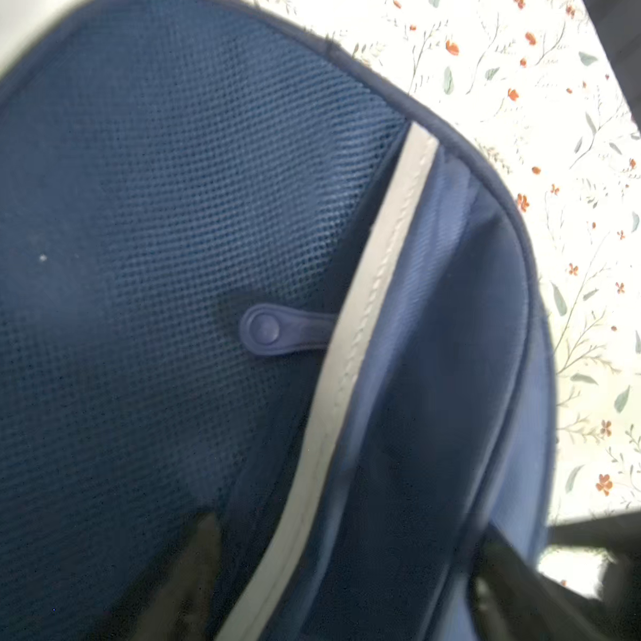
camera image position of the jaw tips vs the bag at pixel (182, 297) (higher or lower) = Lower.
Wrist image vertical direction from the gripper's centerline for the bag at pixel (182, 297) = Up.
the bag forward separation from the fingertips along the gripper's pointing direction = 0.9 in.
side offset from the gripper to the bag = Left by 1.5 in.
